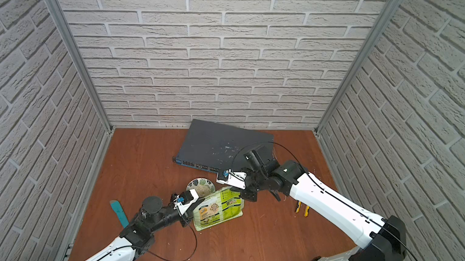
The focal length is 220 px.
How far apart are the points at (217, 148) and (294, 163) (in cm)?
55.2
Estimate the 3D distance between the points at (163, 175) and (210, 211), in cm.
33.3
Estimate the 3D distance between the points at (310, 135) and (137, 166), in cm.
93.2
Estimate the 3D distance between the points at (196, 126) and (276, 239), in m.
0.664
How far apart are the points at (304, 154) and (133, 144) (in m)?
0.886
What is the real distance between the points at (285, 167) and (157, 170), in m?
0.650
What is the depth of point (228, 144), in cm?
110.8
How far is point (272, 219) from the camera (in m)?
0.908
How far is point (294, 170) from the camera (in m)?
0.552
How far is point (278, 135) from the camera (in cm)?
120.6
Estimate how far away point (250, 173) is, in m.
0.725
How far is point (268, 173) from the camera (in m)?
0.598
